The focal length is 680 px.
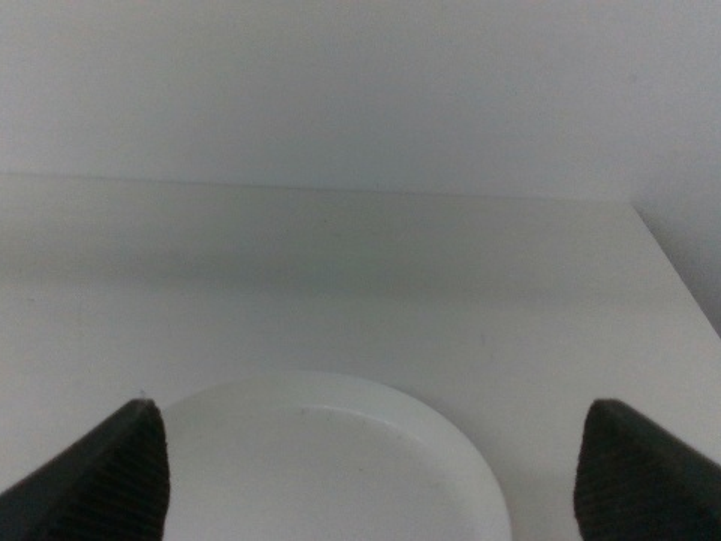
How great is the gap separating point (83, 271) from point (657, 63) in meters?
0.492

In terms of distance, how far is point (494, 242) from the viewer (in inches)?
22.29

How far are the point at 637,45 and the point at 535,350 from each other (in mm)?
299

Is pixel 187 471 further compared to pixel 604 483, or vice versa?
pixel 187 471

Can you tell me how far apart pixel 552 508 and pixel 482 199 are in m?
0.368

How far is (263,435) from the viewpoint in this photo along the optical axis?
34.9 cm

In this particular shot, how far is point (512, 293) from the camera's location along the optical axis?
49.6 centimetres

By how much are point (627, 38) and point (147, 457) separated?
575 millimetres

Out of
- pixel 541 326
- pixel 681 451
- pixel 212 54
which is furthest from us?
pixel 212 54

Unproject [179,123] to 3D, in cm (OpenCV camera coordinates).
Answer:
(-16.6, -13.5, 61.8)

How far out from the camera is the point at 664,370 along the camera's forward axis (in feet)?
1.395

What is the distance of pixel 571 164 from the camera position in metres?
0.628

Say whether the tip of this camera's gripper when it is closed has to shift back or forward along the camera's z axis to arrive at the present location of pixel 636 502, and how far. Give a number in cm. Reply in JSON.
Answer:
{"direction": "back", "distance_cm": 1.9}

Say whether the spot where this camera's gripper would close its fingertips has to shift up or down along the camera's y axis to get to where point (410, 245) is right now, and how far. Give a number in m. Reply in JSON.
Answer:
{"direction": "up", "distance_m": 0.053}

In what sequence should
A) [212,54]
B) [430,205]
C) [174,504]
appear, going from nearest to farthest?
[174,504], [212,54], [430,205]

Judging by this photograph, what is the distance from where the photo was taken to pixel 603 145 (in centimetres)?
61.9

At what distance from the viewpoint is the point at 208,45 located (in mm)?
582

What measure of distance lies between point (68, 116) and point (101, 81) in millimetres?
49

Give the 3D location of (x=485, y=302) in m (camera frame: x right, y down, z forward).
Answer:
(0.088, 0.023, 0.483)

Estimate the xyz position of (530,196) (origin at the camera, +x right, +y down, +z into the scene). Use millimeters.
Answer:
(159, -70, 645)

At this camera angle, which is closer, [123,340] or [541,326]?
[123,340]

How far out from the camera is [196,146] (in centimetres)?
62.9

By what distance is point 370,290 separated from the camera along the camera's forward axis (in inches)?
19.32

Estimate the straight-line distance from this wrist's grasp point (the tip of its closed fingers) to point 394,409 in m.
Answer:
0.241

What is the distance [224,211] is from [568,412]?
1.126 feet

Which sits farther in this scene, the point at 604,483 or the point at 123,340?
the point at 123,340

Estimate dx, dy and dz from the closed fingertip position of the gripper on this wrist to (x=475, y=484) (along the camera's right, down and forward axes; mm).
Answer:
(51, 65, 194)
